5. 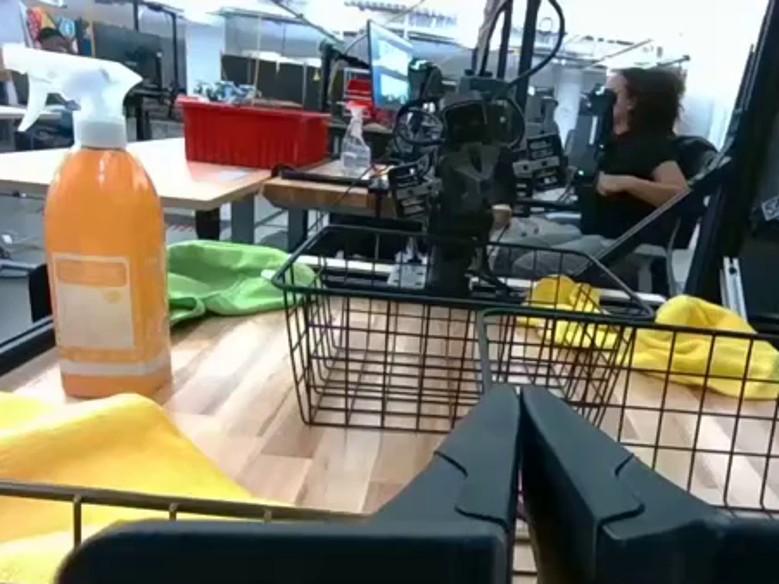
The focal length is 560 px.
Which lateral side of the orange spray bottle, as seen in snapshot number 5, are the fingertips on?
right
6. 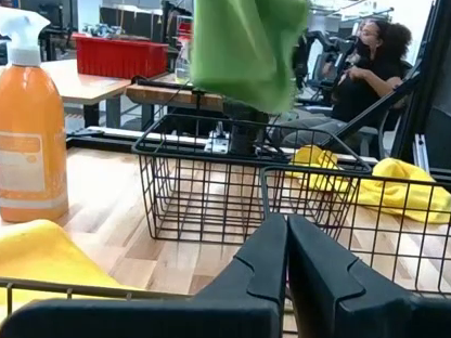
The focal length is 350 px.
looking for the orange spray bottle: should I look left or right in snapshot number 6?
left
